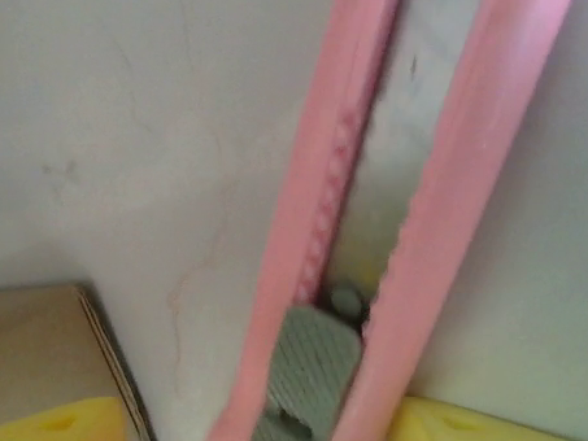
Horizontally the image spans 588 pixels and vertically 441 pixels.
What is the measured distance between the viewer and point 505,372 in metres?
0.076

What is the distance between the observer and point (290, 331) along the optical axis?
0.083 metres

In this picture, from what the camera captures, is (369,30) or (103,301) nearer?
(369,30)

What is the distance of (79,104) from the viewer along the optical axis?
0.112 metres

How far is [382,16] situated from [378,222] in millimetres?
29

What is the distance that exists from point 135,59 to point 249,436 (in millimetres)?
77

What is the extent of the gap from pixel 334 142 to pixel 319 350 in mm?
32

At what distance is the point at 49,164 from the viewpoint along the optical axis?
128 mm

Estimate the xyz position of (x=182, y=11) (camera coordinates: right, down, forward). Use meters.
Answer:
(-0.019, -0.036, 0.088)

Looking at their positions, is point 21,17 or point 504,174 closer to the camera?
point 504,174

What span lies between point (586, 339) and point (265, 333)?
0.048 m

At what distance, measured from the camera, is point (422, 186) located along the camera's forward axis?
2.71 inches

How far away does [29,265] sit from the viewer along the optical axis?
154 mm

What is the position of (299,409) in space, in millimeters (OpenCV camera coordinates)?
(1, 32, 86)

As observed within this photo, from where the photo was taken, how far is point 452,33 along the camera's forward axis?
0.211 ft

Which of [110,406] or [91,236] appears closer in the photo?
[110,406]

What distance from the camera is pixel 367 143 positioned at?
7.5 cm

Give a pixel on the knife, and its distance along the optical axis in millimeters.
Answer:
[387, 230], 78 millimeters
